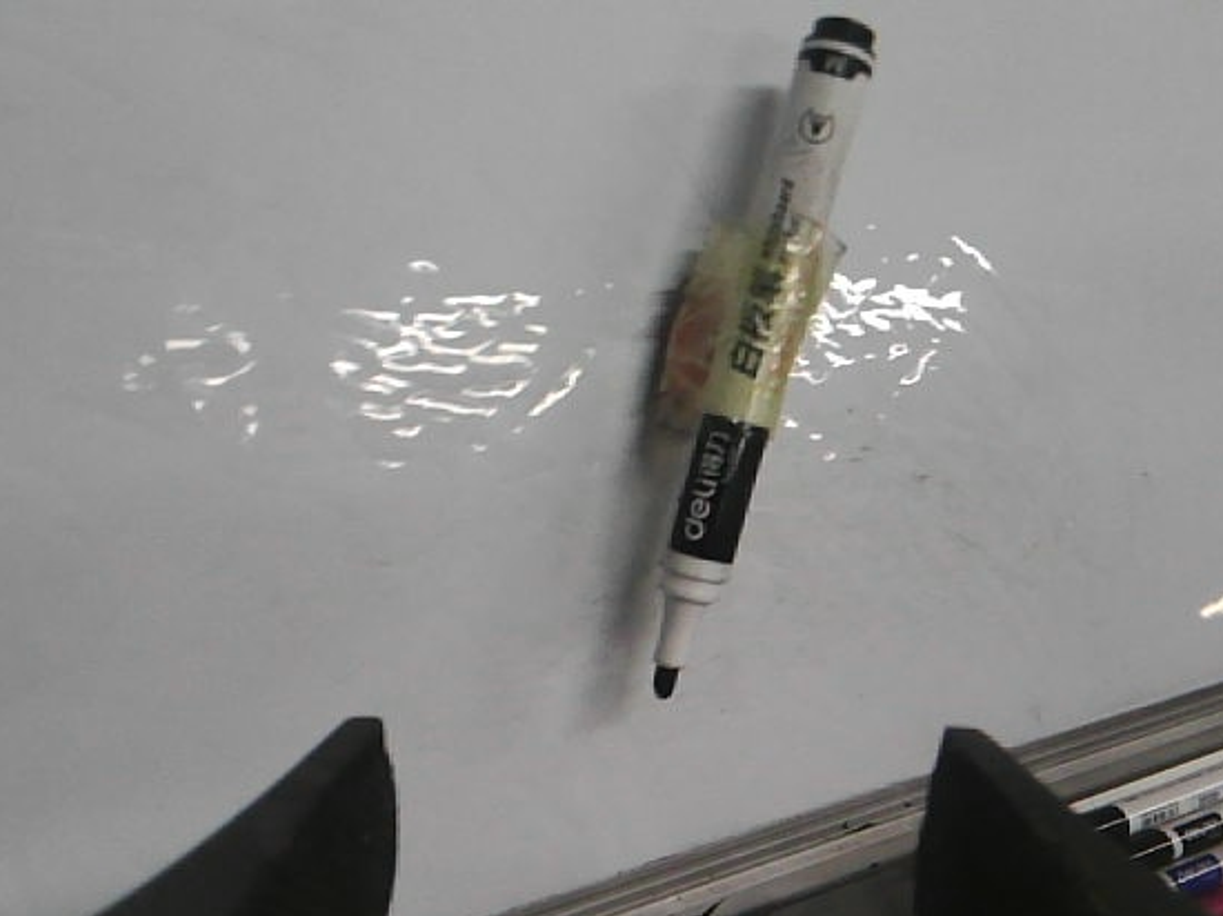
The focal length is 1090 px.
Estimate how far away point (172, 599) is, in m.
0.20
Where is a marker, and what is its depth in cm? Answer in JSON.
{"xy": [792, 198], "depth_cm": 20.2}
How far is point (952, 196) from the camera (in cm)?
25.4
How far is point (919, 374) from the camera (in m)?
0.26
